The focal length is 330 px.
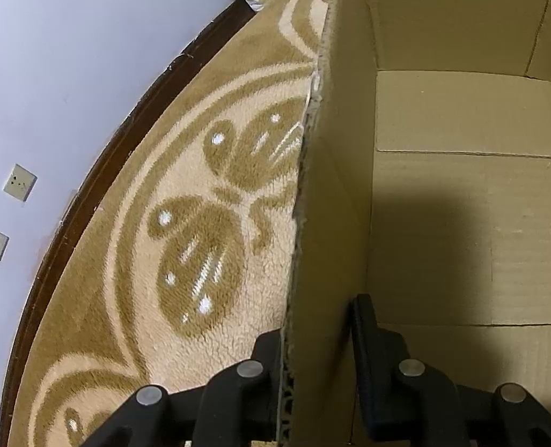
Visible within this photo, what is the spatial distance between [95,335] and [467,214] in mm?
287

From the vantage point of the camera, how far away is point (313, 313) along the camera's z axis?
78 mm

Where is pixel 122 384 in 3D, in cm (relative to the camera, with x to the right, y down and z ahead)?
(-12.2, 12.1, 21.3)

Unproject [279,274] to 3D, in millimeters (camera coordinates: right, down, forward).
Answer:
(2, 30, 192)

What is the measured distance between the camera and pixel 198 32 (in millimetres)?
999

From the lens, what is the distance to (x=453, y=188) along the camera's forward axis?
159 millimetres

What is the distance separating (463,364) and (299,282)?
0.116m

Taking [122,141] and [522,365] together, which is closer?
[522,365]

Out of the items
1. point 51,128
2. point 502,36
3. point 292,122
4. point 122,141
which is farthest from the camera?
point 122,141

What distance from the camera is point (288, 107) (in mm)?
248

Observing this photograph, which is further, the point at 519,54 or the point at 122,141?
the point at 122,141

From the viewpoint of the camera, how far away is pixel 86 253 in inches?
11.21

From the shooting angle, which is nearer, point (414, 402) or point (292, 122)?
point (414, 402)

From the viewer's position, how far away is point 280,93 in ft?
0.850

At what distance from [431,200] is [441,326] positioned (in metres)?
0.067

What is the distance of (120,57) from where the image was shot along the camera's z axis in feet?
2.762

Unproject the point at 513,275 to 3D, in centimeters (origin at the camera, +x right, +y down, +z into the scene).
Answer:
(11.7, 2.7, 13.3)

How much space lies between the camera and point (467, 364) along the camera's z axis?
12.9 centimetres

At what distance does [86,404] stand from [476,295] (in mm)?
302

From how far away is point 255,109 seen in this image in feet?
0.860

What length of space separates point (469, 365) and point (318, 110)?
136 mm

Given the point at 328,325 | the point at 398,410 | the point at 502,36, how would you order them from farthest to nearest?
the point at 502,36 → the point at 328,325 → the point at 398,410

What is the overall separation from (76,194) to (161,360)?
942 millimetres
